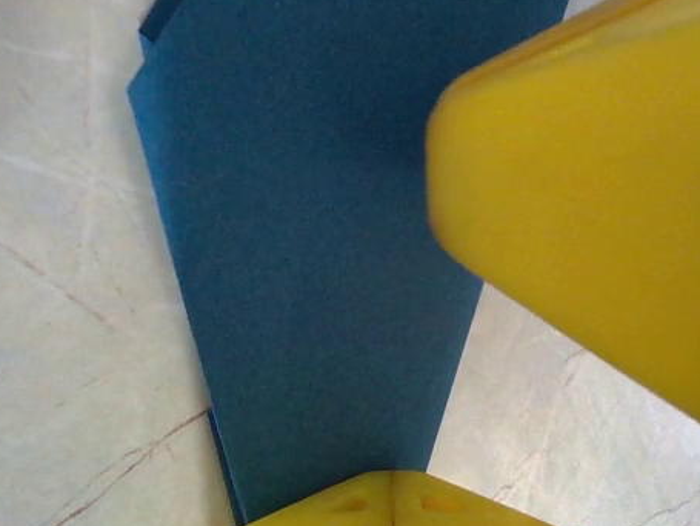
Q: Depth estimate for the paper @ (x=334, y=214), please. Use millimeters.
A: About 75 millimeters.
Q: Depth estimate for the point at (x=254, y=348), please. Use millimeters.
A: About 74 millimeters.
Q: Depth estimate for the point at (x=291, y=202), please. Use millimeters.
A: About 72 millimeters.
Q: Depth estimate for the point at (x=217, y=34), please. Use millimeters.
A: About 64 millimeters.
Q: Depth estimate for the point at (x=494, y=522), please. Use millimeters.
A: About 72 millimeters.
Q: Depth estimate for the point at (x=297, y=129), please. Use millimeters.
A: About 70 millimeters.
